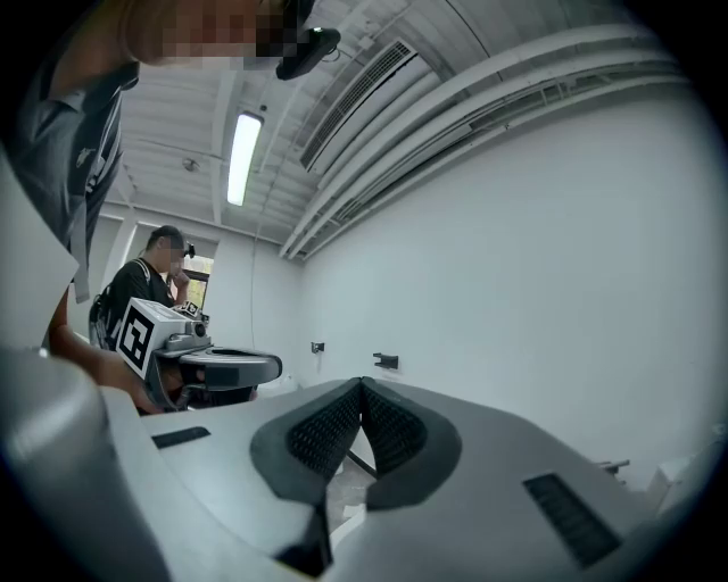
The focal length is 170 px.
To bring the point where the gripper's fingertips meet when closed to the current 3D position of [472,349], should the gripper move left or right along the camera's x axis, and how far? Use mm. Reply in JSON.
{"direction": "right", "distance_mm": 569}

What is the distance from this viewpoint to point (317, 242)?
8.270 ft

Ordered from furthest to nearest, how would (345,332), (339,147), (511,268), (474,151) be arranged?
(345,332)
(339,147)
(474,151)
(511,268)

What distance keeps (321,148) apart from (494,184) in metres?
1.228

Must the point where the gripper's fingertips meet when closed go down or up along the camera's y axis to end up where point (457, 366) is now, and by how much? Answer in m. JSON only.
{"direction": "down", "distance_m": 0.343}

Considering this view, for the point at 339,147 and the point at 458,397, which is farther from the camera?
the point at 339,147

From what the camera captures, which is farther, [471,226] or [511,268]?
[471,226]

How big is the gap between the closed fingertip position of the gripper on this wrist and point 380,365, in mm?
1143

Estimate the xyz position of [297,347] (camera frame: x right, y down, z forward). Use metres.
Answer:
(-1.015, 0.849, 2.505)

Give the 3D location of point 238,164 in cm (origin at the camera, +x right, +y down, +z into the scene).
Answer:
(-105.4, -108.8, 105.9)

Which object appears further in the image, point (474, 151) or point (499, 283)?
point (474, 151)

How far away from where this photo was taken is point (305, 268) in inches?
110.51

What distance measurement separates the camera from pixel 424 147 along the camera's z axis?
99.7 centimetres

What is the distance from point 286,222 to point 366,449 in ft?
9.334

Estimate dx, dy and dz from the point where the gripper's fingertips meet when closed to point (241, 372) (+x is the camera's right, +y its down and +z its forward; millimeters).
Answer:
(-118, 29, 40)

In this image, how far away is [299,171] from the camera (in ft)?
4.876

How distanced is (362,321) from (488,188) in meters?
1.334

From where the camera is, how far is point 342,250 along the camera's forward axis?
1935mm

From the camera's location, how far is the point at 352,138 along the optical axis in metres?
1.043

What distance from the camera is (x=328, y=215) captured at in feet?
5.620

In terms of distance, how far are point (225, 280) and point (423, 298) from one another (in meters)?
2.615

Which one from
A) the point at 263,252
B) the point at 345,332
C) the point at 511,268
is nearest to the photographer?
the point at 511,268

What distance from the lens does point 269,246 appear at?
102.07 inches

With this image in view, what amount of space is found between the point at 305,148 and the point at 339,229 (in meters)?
0.935

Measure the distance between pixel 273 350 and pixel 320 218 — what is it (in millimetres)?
1993

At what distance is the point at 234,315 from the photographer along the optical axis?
2123 mm

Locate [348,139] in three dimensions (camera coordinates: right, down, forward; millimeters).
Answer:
(-109, -1169, 1048)
